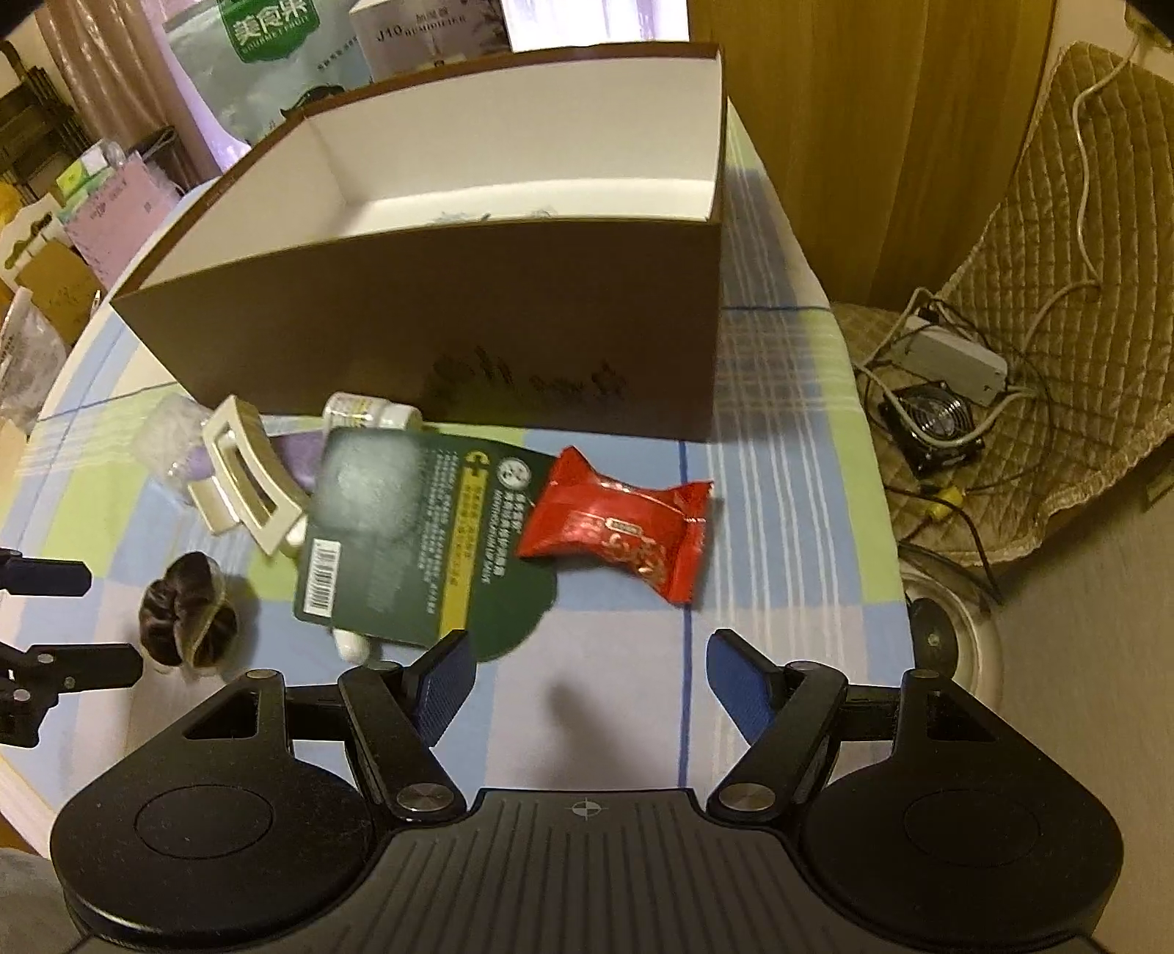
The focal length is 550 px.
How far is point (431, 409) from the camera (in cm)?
26.4
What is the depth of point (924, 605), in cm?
29.5
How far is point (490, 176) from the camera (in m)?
0.376
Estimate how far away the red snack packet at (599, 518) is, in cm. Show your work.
Real span ≈ 6.8 cm
Opposite edges: (536, 503), (703, 545)
Span in the image = √((703 - 536)² + (545 - 503)²) = 172 px
Depth = focal length · real span / span in the image = 550 · 6.8 / 172 = 21.7 cm
